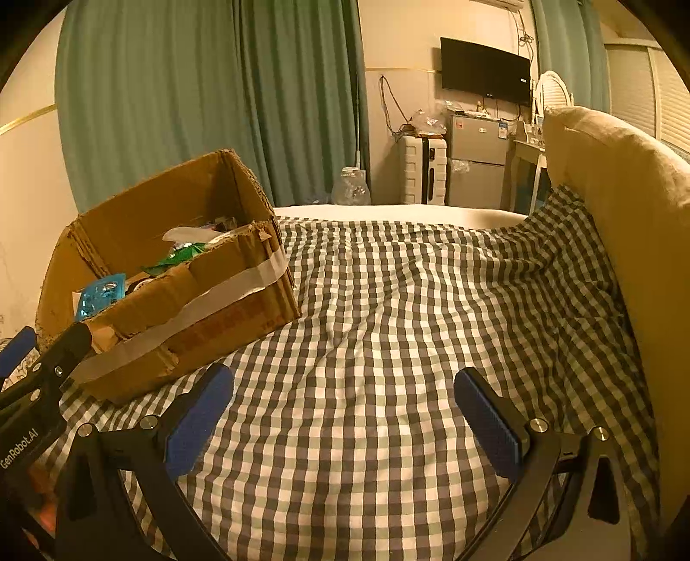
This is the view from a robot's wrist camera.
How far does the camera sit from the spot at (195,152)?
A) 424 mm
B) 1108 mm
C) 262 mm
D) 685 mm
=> B) 1108 mm
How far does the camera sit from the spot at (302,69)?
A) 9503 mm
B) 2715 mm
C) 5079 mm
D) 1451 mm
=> D) 1451 mm
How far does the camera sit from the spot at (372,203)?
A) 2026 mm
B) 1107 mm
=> A) 2026 mm
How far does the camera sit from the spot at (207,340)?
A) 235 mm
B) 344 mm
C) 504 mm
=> A) 235 mm
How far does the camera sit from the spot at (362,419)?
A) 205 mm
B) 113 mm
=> A) 205 mm
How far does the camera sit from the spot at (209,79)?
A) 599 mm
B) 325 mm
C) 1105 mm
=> C) 1105 mm
